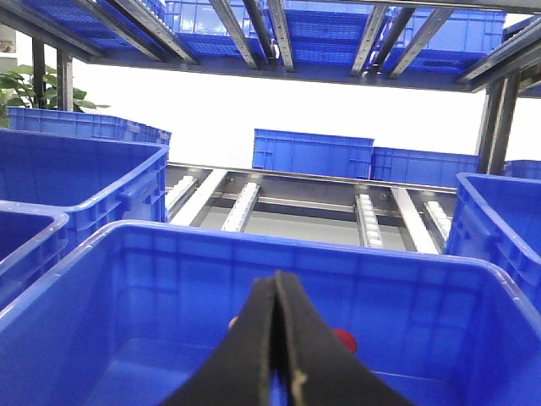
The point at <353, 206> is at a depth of 104.6 cm.
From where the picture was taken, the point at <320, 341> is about 8.0 cm away.
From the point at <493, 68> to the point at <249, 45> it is 83.5 cm.
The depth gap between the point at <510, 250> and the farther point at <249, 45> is 99.6 cm.
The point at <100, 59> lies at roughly 169.1 cm from the camera.
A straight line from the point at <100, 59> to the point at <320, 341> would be 185.2 cm long.
